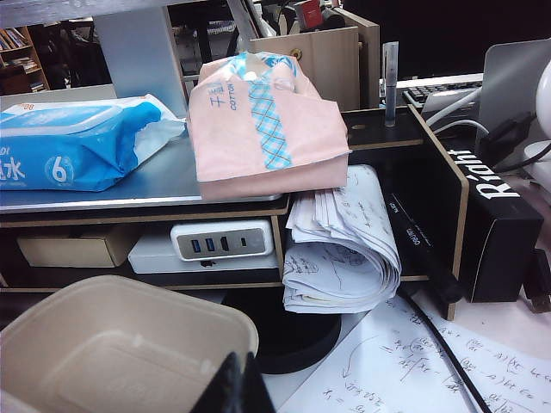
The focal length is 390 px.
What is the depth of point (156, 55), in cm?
39.6
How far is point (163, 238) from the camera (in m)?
0.344
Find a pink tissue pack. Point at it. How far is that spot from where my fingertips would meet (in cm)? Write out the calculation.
Where the fingertips would meet: pixel (243, 357), depth ≈ 9.6 cm
Pink tissue pack: pixel (268, 120), depth ≈ 27.0 cm
Forward = object depth − fingertip depth = 27.0 − 9.6 = 17.4 cm
Right of the fingertips ≈ 0.0 cm
Down from the fingertips ≈ -9.6 cm
Distance = √(forward² + right² + down²) = √(17.4² + 0.0² + (-9.6)²) = 19.9 cm
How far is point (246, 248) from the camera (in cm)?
30.2
